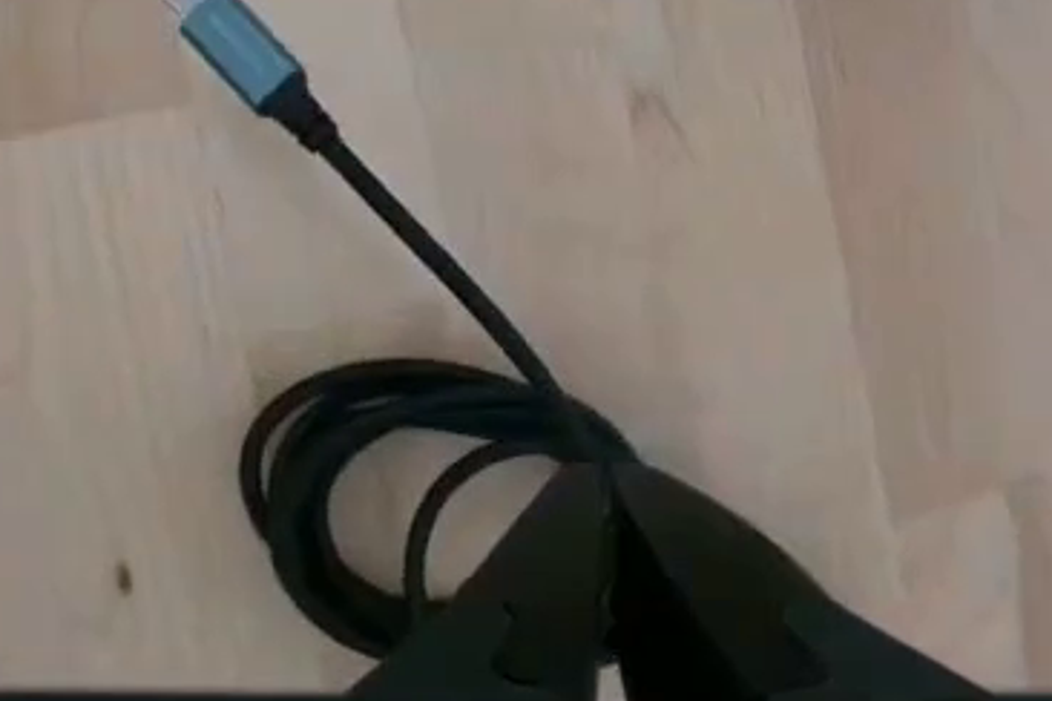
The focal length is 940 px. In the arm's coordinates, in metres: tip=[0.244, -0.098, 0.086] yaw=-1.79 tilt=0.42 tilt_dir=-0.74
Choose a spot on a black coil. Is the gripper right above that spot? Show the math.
Black coil: pixel (547, 409)
Where the gripper would land: (463, 432)
Error right in the picture ≈ 0.017 m
Error up in the picture ≈ 0.005 m
Picture right, in the arm's axes = (cos(yaw), sin(yaw)) = (cos(-1.79), sin(-1.79)) = (-0.217, -0.976)
Picture up, in the arm's axes = (-sin(yaw), cos(yaw)) = (0.976, -0.217)
Move = error right × picture right + error up × picture up = 0.017 × (-0.217, -0.976) + 0.005 × (0.976, -0.217) = (0.001, -0.018) m
Goal = tip + move = (0.244, -0.098) + (0.001, -0.018) = (0.245, -0.116) m
Length of the move = √(0.001² + (-0.018)²) = 0.018 m
Lined up (within 0.02 m)? 0.018 < 0.02, so yes
